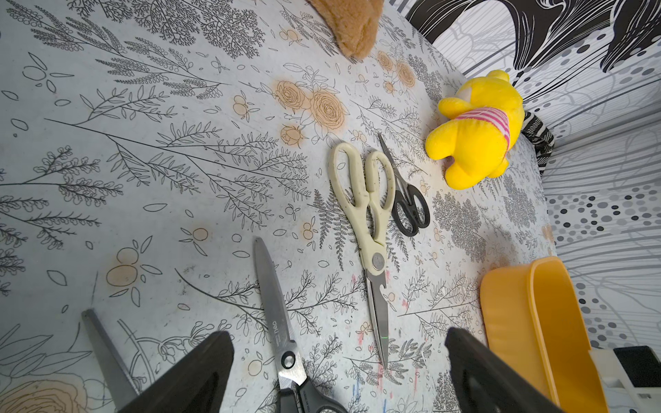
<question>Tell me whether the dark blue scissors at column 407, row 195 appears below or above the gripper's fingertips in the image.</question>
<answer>above</answer>
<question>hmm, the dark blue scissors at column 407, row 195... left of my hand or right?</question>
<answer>right</answer>
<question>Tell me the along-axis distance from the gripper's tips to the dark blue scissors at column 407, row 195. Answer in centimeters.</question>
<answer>18.8cm</answer>
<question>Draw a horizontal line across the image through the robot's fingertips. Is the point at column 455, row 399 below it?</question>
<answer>yes</answer>
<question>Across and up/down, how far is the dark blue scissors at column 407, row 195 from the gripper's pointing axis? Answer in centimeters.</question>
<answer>right: 8.6cm; down: 2.4cm</answer>
